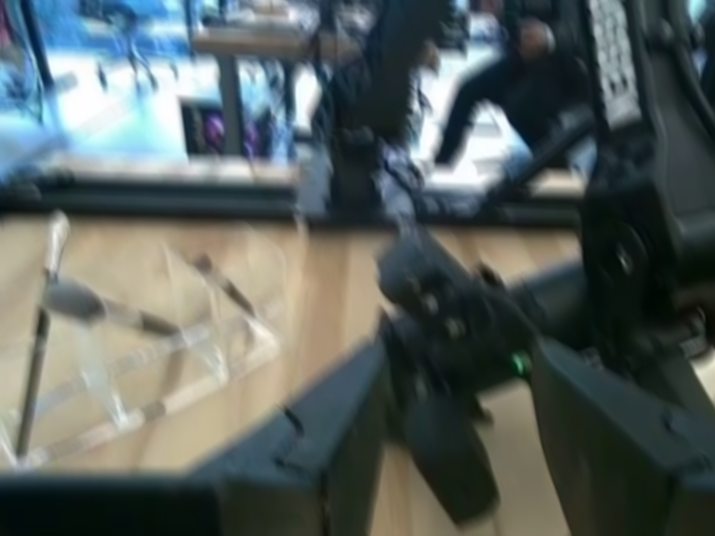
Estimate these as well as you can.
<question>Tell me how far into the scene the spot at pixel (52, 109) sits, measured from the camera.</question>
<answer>370.4 cm</answer>
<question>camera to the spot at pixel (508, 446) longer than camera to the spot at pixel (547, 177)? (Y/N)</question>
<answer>N</answer>
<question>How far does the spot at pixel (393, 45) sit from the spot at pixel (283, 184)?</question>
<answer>23.9 cm</answer>
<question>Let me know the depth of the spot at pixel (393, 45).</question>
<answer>44.8 cm</answer>
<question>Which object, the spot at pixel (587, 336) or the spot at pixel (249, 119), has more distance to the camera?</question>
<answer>The spot at pixel (249, 119)</answer>
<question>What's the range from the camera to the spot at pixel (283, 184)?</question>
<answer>63.9 cm</answer>
